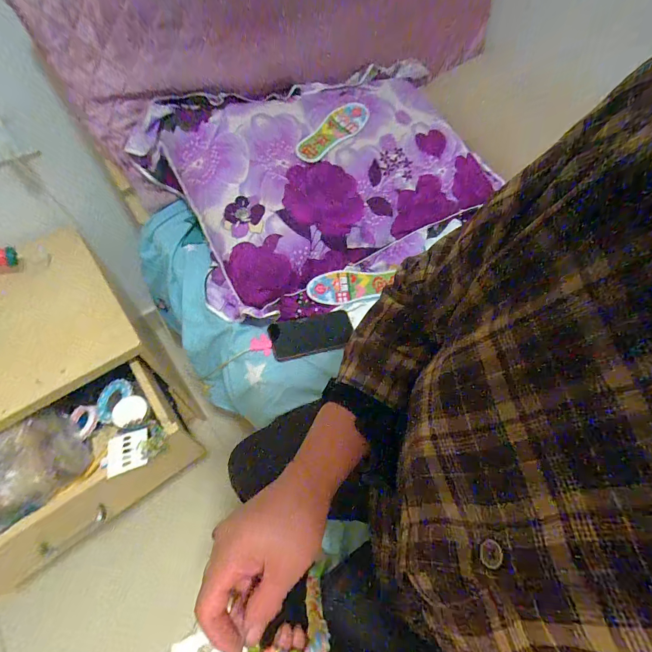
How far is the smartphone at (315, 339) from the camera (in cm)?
64.0
